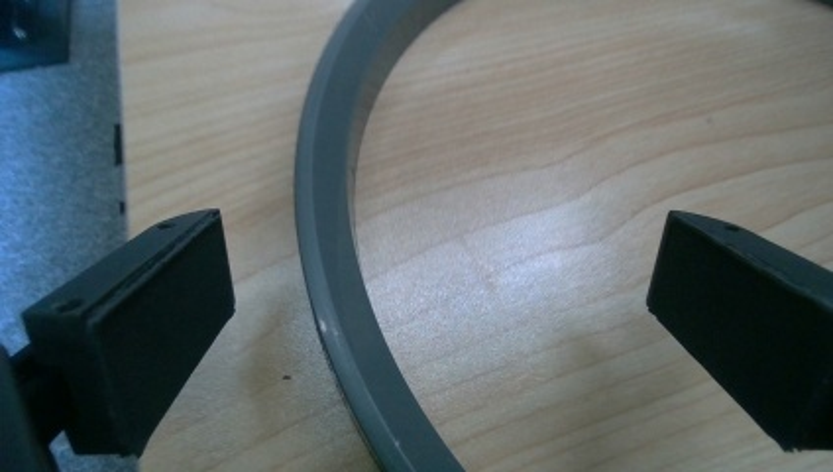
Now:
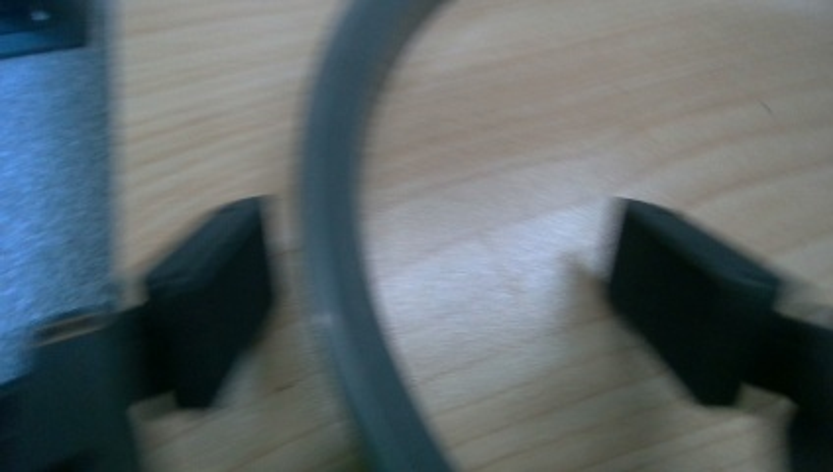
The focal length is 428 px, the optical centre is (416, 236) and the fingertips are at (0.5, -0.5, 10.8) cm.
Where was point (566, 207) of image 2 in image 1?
[536, 211]
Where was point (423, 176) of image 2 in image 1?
[406, 186]
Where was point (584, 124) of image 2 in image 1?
[550, 138]
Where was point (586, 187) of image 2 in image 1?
[553, 194]
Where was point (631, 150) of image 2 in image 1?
[593, 160]
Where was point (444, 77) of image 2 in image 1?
[424, 97]
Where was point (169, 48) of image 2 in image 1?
[170, 70]
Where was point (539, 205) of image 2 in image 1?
[512, 210]
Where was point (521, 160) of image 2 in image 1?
[495, 170]
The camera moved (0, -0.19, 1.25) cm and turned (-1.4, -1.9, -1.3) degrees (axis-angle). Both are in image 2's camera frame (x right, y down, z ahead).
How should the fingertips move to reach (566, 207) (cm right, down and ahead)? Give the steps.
Same point in image 1: (536, 211)
Lens distortion: small
Corrected for the turn = (536, 211) rotated by (1.4, 1.9, 1.3) degrees = (552, 203)
Shift in x = 552 − 566 = -14 px
Pixels from centre = 552 − 416 = 136 px
Depth = (focal length × move right − pixels from centre × move ahead) ÷ shift = (428 × 0 − 136 × 1.25) ÷ (-14) = (0 − 170) ÷ (-14) = -170 ÷ (-14) = 12.1 cm
Right of the camera = (x − centre x) × depth ÷ focal length = (566 − 416) × 12.1 ÷ 428 = 4.2 cm
Down from the camera = (y − centre y) × depth ÷ focal length = (207 − 236) × 12.1 ÷ 428 = -0.8 cm
From the fingertips = (right, down, depth) − fingertips = (4.2, -0.8, 12.1) − (0.5, -0.5, 10.8) = (3.7, -0.3, 1.3) cm
Would closing now pinch that exact spot? maybe
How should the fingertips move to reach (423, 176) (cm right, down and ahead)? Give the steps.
Same point in image 1: (406, 186)
Lens distortion: small
Corrected for the turn = (406, 186) rotated by (1.4, 1.9, 1.3) degrees = (421, 175)
Shift in x = 421 − 423 = -2 px, too small to triangulate
Depth ≈ 11.5 cm
Right of the camera = (x − centre x) × depth ÷ focal length = (423 − 416) × 11.5 ÷ 428 = 0.2 cm
Down from the camera = (y − centre y) × depth ÷ focal length = (176 − 236) × 11.5 ÷ 428 = -1.6 cm
From the fingertips = (right, down, depth) − fingertips = (0.2, -1.6, 11.5) − (0.5, -0.5, 10.8) = (-0.3, -1.1, 0.7) cm
Would closing now pinch that exact spot? maybe
